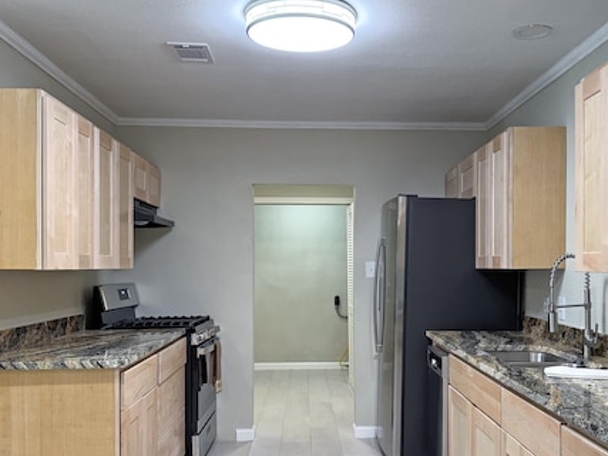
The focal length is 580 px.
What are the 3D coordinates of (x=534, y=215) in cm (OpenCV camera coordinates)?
(130, -7, 320)

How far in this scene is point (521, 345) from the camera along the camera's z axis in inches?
120

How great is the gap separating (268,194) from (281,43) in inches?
165

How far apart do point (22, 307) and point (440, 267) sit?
2.42m

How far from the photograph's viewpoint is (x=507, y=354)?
2.93 m

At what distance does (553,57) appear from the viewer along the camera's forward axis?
10.4 feet

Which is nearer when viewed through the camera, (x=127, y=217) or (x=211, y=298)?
(x=127, y=217)

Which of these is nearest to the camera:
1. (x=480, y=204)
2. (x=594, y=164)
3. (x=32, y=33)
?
(x=594, y=164)

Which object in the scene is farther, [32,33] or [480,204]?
[480,204]

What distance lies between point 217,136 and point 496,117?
2.18 m

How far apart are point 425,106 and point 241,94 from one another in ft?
4.28

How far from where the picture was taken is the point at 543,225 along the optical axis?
3202 mm

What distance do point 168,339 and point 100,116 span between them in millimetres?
1886

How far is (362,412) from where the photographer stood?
4.58m

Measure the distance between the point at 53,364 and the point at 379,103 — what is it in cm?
268

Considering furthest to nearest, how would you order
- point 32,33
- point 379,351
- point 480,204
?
point 379,351 → point 480,204 → point 32,33

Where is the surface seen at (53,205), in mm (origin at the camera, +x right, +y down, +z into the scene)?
(-1135, -97, 2751)

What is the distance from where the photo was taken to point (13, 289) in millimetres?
3036

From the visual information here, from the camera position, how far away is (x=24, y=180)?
8.64ft

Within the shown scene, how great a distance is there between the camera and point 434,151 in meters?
4.72

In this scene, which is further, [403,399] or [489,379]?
[403,399]

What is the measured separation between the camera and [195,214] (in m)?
4.69

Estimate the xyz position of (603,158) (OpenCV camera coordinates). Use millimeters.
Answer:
(1081, -250, 2049)
